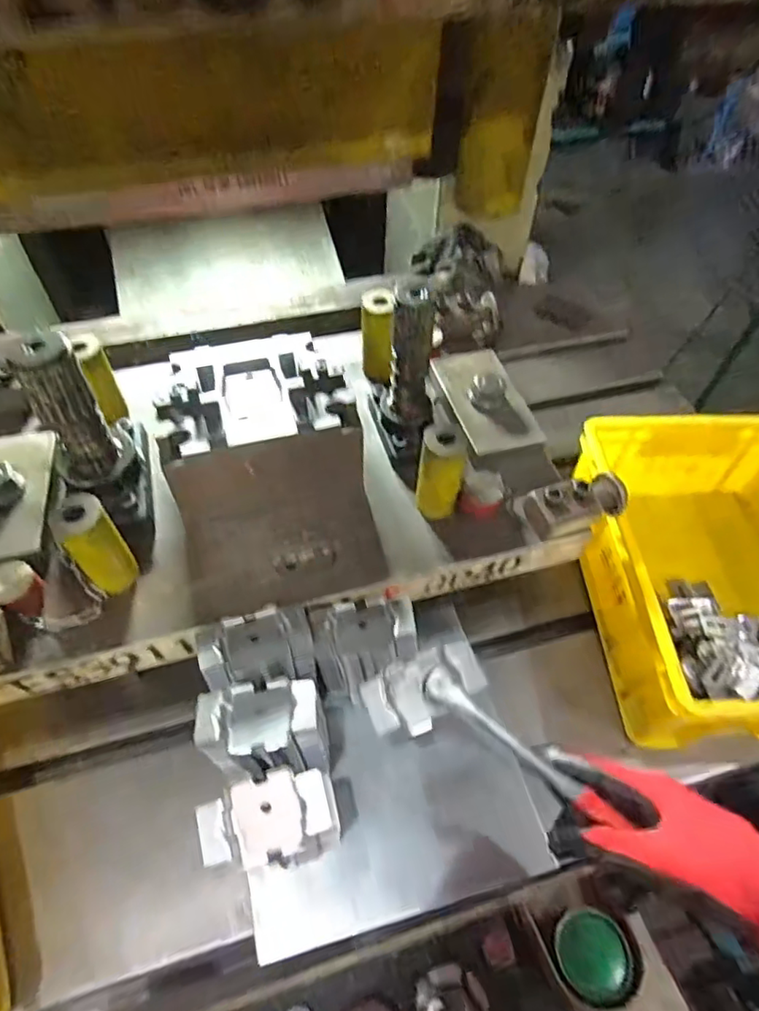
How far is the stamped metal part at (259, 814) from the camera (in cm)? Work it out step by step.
Edges: (197, 832), (337, 807)
True span ≈ 10.0 cm
Apparent span = √((337 - 197)² + (832 - 807)²) = 142 px
Focal length ≈ 580 px
Distance = focal length · true span / apparent span = 580 · 10.0 / 142 = 40.8 cm
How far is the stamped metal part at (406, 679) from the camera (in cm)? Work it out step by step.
Edges: (368, 716), (480, 665)
True span ≈ 9.3 cm
Apparent span = √((480 - 368)² + (716 - 665)²) = 123 px
Distance = focal length · true span / apparent span = 580 · 9.3 / 123 = 43.9 cm
